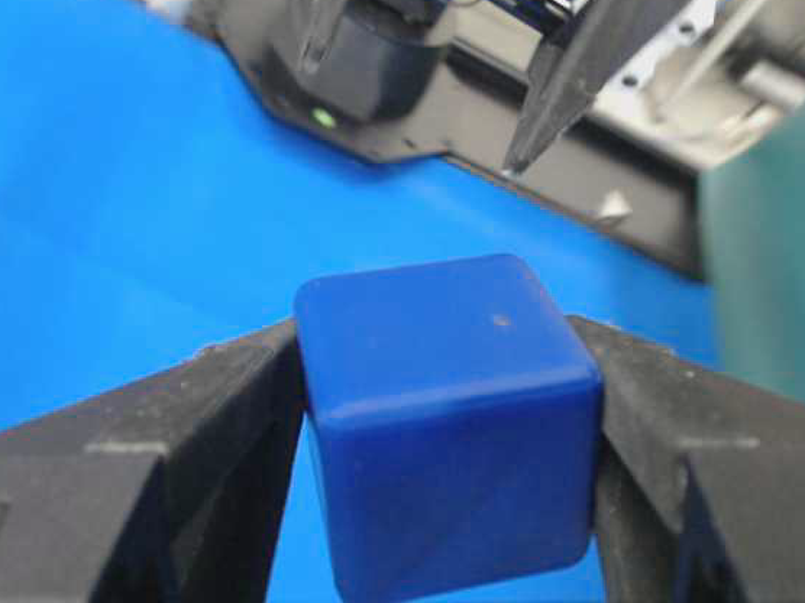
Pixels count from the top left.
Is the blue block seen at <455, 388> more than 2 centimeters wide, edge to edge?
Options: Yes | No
Yes
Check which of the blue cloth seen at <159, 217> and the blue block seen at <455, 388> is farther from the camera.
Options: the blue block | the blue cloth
the blue cloth
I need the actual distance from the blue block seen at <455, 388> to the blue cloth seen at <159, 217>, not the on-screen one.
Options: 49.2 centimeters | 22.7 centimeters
49.2 centimeters
